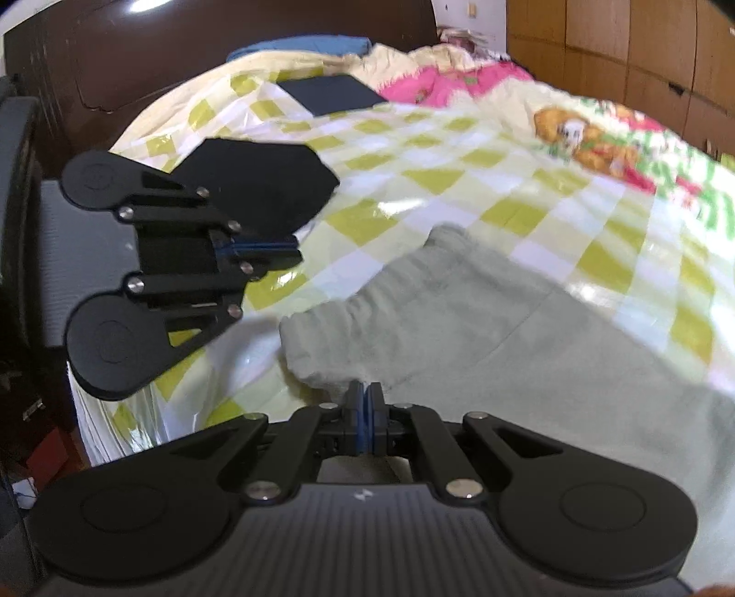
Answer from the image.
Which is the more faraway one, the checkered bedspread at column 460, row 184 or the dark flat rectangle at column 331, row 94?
dark flat rectangle

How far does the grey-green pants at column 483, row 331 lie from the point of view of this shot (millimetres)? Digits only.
219

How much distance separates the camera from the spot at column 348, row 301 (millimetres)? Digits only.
250

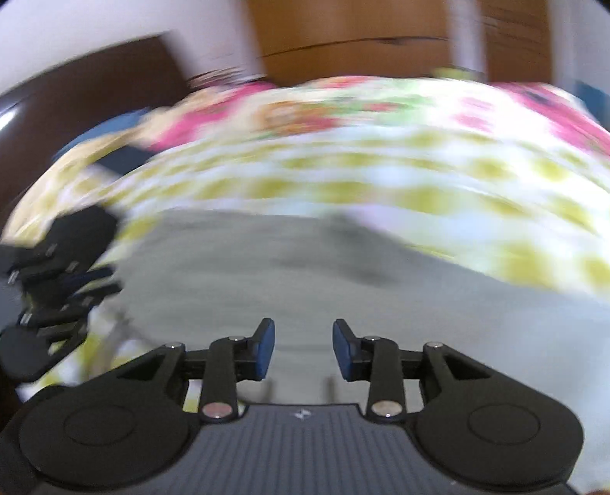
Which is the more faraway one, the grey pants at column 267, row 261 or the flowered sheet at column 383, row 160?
flowered sheet

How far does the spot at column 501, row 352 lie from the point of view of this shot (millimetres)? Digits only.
166

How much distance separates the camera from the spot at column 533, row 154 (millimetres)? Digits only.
357

